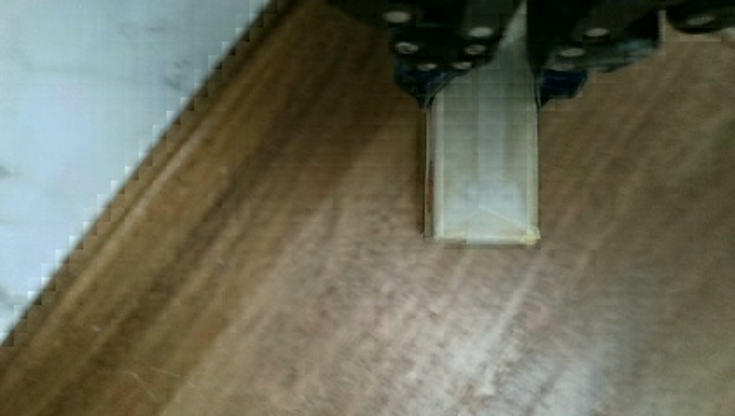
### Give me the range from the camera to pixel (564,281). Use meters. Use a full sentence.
The camera is separated from pixel (564,281) by 0.193 m.

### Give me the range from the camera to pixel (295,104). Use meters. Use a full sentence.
The camera is separated from pixel (295,104) by 0.208 m.

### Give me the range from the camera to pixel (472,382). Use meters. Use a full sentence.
The camera is separated from pixel (472,382) by 0.191 m.

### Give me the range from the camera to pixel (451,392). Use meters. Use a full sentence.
The camera is separated from pixel (451,392) by 0.191 m.

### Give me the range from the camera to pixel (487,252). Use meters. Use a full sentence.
The camera is separated from pixel (487,252) by 0.196 m.

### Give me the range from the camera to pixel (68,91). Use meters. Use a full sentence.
The camera is separated from pixel (68,91) by 0.225 m.

